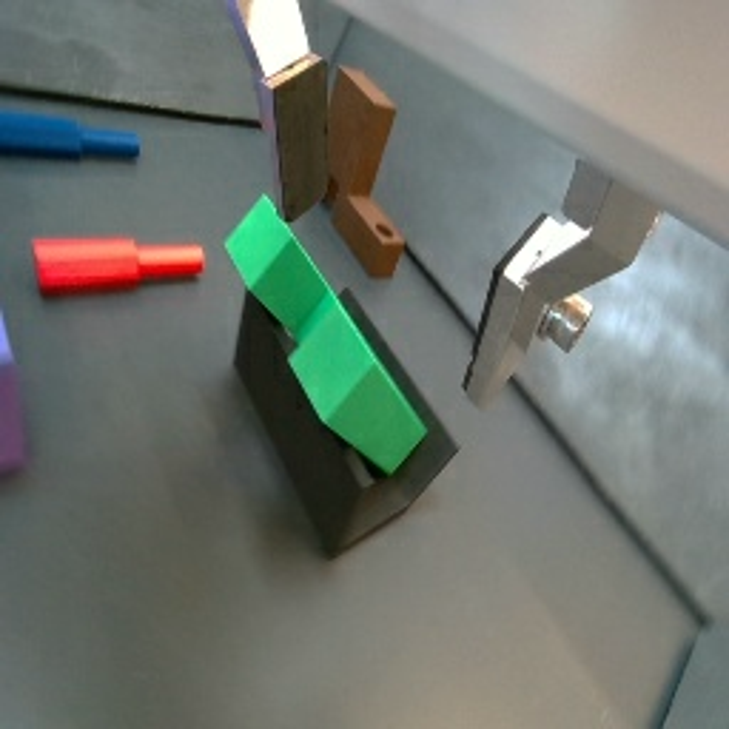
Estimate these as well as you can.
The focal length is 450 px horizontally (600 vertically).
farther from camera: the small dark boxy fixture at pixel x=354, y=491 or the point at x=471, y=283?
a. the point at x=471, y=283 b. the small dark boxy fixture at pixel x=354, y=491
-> a. the point at x=471, y=283
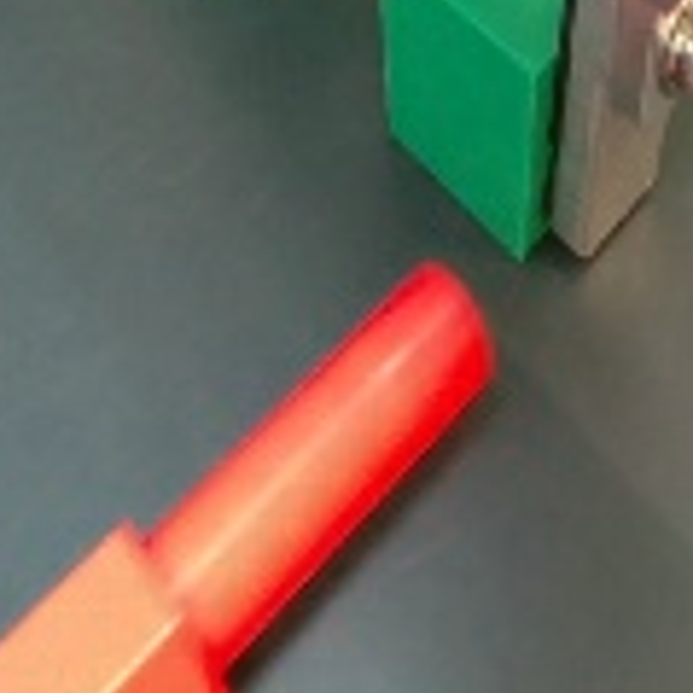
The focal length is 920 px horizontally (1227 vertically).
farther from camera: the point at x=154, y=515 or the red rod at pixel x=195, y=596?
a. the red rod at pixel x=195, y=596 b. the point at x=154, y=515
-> b. the point at x=154, y=515
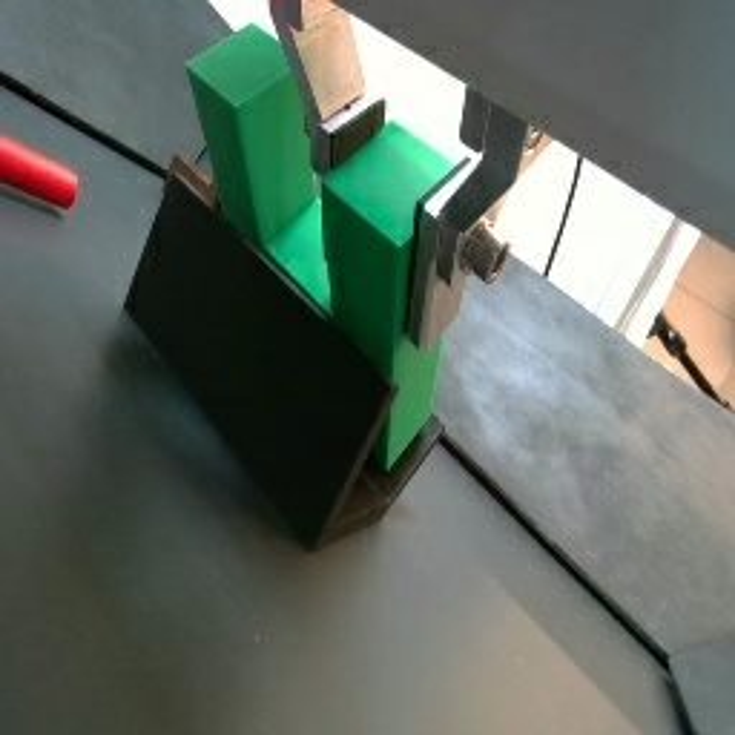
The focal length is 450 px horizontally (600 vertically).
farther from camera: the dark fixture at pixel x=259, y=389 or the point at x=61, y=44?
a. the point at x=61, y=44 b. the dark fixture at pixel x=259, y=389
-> a. the point at x=61, y=44
